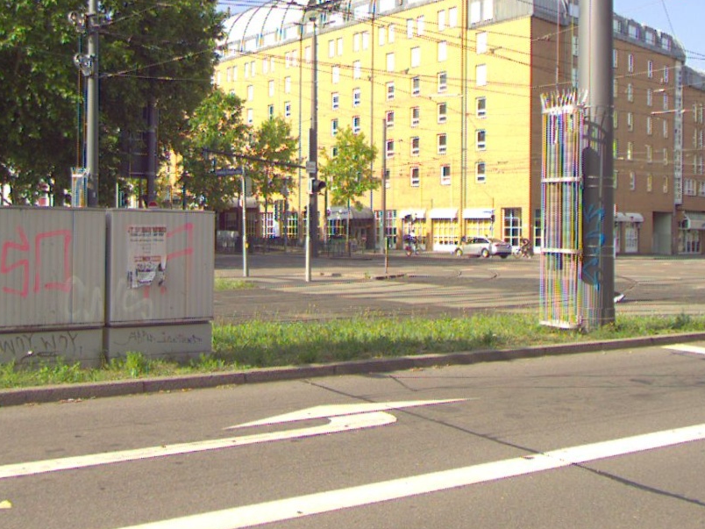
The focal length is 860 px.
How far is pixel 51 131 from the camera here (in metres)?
40.4

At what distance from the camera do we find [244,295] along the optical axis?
60.7 ft

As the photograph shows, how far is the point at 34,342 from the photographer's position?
756 centimetres

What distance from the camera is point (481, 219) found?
78393mm

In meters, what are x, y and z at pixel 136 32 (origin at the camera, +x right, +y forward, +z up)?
(-9.46, 36.44, 9.72)

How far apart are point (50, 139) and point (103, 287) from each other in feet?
118

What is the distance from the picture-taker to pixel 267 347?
9230 mm

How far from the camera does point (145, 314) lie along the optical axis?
8.23 meters

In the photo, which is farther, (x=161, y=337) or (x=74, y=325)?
(x=161, y=337)

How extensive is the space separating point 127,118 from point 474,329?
30069 mm

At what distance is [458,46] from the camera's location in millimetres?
79070

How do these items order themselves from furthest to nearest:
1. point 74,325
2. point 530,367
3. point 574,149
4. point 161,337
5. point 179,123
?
point 179,123, point 574,149, point 530,367, point 161,337, point 74,325

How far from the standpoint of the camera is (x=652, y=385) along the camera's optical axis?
821cm

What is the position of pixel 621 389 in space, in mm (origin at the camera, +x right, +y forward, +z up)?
(2277, 7971, -1032)

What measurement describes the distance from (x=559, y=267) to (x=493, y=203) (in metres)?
66.0

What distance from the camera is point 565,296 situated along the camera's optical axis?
1194cm

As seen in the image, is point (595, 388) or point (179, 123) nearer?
point (595, 388)

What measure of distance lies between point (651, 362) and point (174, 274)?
197 inches

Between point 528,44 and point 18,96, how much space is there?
46706 mm

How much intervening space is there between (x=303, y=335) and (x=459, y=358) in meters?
2.06

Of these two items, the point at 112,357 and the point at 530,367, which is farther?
the point at 530,367

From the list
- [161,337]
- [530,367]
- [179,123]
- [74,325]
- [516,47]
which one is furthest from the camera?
[516,47]

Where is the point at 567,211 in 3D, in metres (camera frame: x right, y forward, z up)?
(2.74, 11.78, 0.68)
